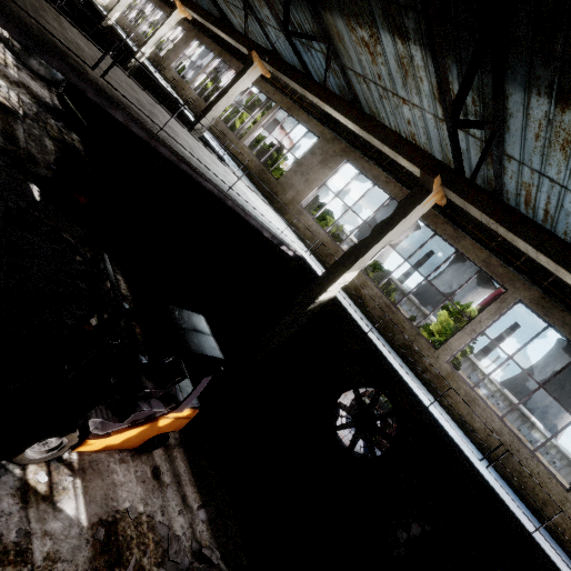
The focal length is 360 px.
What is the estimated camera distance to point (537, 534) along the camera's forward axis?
6336 millimetres

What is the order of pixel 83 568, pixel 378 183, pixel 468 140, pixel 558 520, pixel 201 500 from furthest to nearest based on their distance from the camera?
1. pixel 378 183
2. pixel 468 140
3. pixel 558 520
4. pixel 201 500
5. pixel 83 568

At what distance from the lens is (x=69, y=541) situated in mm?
4787

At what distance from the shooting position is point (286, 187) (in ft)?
50.0

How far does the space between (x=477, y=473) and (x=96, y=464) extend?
671 cm

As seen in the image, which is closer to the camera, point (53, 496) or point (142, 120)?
point (53, 496)

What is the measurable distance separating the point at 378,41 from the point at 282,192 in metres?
6.92

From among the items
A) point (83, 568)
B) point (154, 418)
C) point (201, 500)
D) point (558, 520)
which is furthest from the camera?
point (558, 520)

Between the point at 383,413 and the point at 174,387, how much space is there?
646 centimetres

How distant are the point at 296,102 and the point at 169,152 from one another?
12.1 meters

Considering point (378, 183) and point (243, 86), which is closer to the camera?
point (378, 183)

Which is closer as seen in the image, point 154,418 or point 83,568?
point 83,568

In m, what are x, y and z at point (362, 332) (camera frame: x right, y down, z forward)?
(1.96, 1.16, 8.81)

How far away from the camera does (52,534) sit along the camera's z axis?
4706 millimetres

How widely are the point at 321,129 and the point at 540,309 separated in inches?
434

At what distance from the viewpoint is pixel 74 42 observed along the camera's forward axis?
6514mm

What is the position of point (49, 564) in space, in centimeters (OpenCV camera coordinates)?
(-276, 328, 447)

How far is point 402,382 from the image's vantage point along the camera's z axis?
7.94 meters

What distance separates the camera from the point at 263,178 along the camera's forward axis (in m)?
16.1

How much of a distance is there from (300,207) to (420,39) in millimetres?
7447

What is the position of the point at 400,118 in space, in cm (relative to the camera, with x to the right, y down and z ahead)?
(399, -577, 1184)

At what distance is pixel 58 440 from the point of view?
5161 millimetres

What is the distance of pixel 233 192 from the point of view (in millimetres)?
8537
